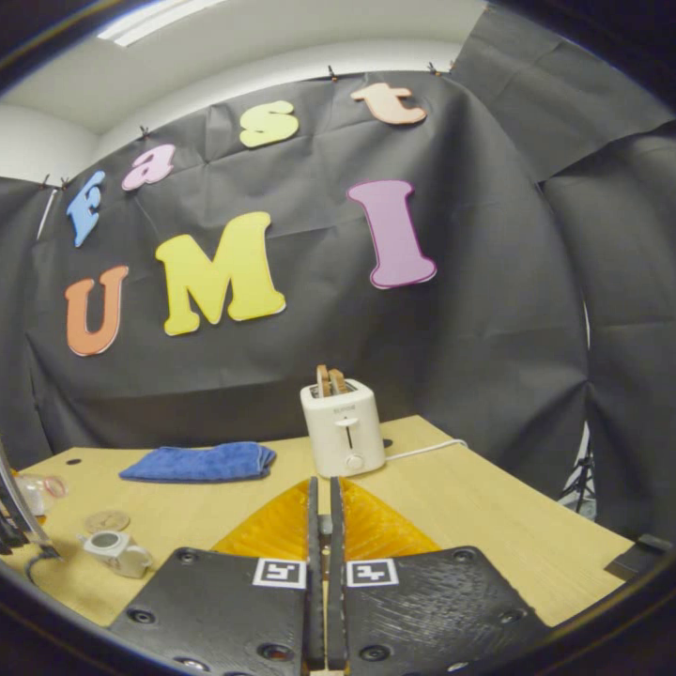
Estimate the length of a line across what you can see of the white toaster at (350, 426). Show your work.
True size: about 12.4 cm
Endpoints: (309, 435), (379, 420)
Apparent size = sqrt((379 - 309)^2 + (435 - 420)^2) = 72 px
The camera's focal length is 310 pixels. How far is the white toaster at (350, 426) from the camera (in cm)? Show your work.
Distance = focal length * true size / apparent size = 310 * 12.4 / 72 = 53.4 cm
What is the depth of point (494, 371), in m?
0.698
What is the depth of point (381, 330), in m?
0.746
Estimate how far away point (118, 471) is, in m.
0.664
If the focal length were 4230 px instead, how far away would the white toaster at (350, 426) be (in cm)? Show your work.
Distance = focal length * true size / apparent size = 4230 * 12.4 / 72 = 728.5 cm
